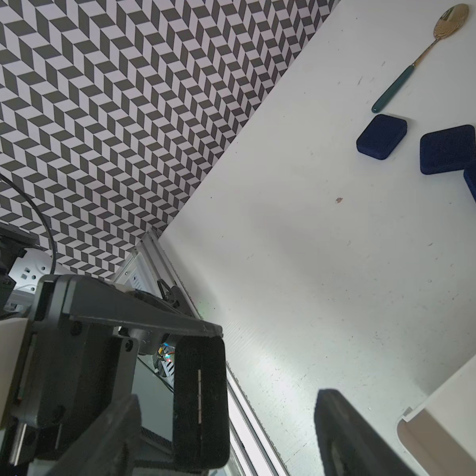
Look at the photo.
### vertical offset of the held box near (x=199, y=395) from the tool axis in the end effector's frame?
Down: 39 mm.

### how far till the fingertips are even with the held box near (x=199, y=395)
31 mm.

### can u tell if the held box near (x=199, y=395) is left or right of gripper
Left.

